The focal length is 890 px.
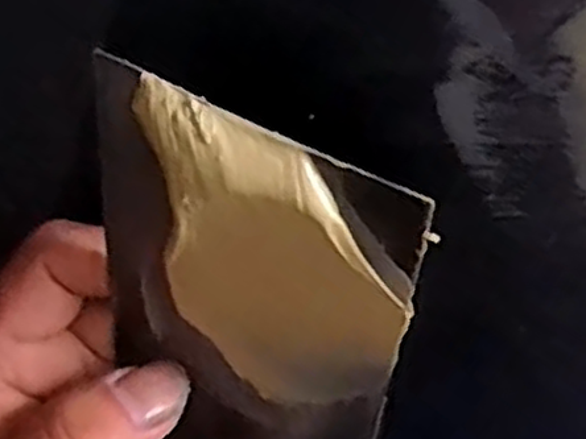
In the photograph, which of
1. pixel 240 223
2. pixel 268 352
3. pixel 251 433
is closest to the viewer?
pixel 240 223

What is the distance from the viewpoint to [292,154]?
17.8 centimetres

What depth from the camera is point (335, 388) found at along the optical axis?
21.1 cm

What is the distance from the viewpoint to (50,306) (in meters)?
0.22

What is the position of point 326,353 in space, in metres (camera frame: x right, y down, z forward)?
(0.008, 0.031, 0.205)

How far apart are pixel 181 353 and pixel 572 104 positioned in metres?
0.11

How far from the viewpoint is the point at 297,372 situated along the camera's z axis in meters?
0.21

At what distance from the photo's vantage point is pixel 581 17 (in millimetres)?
175

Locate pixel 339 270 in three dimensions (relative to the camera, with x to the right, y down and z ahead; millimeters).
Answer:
(10, 11, 186)

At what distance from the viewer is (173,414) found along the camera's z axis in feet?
0.73

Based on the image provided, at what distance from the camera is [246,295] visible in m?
0.20

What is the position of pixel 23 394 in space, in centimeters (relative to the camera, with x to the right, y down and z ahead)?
(-6.8, 4.4, 22.0)

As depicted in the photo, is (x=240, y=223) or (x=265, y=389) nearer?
(x=240, y=223)

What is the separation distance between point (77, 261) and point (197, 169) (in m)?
0.06

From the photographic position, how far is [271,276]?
0.643 feet

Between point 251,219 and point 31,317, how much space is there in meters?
0.07

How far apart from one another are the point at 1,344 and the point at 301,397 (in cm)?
7.6

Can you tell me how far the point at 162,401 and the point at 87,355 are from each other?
0.092 ft

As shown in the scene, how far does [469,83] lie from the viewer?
7.46 inches

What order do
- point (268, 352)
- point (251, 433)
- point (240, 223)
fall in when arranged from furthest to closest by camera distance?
1. point (251, 433)
2. point (268, 352)
3. point (240, 223)

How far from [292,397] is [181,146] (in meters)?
0.07

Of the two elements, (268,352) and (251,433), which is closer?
(268,352)
